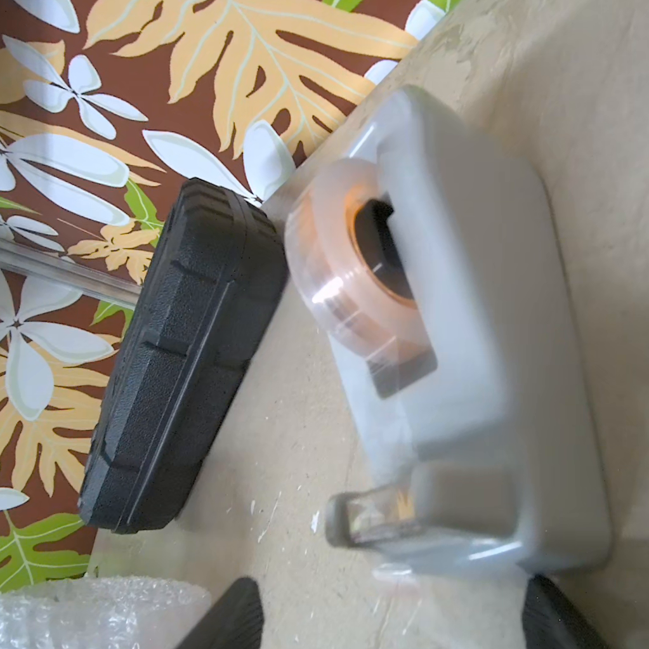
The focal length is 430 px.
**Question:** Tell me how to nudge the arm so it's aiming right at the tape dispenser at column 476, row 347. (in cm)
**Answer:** right by 1.7, then up by 5.0

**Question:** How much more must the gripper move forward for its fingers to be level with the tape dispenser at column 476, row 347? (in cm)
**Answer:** 1.8

